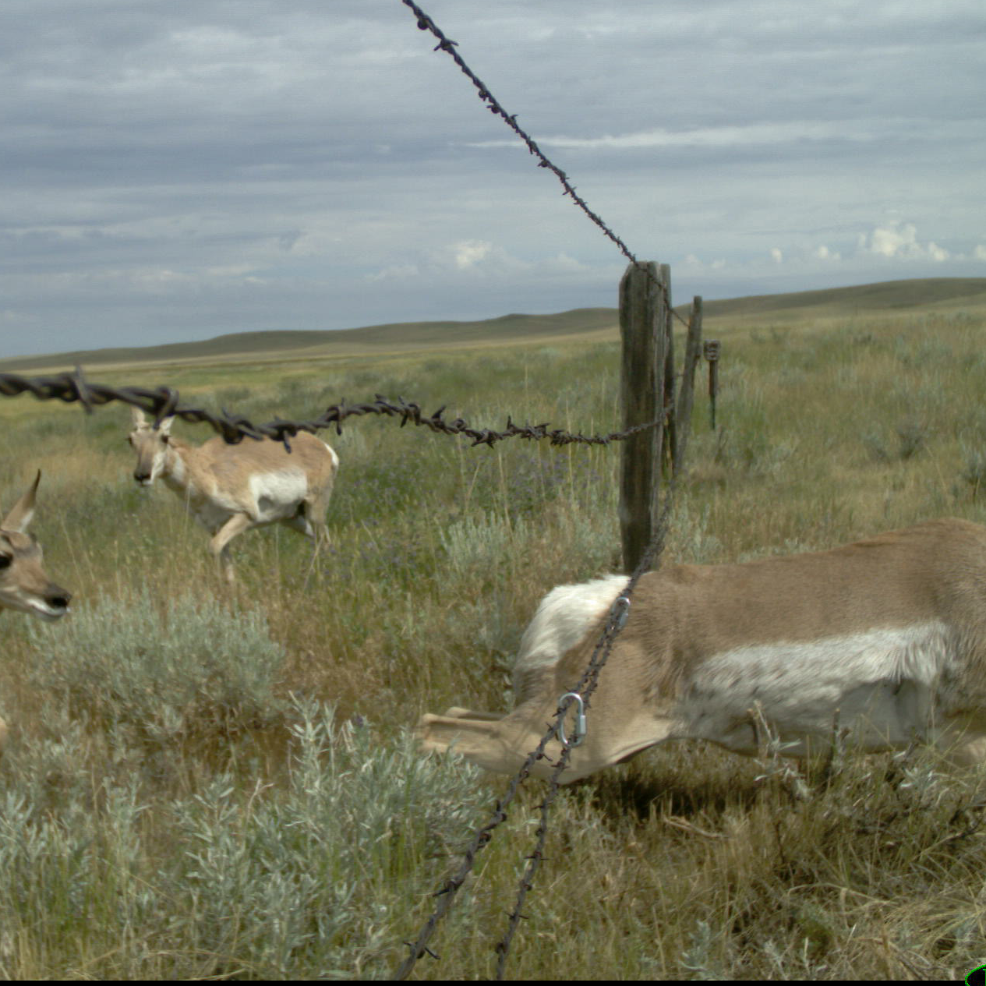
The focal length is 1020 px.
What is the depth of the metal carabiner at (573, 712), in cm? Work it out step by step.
Opposite edges: (575, 691), (570, 743)
Actual size: about 16.3 cm
Size in the image = sqrt((575 - 570)^2 + (743 - 691)^2) = 52 px
Distance = focal length * actual size / size in the image = 1020 * 16.3 / 52 = 319.7 cm
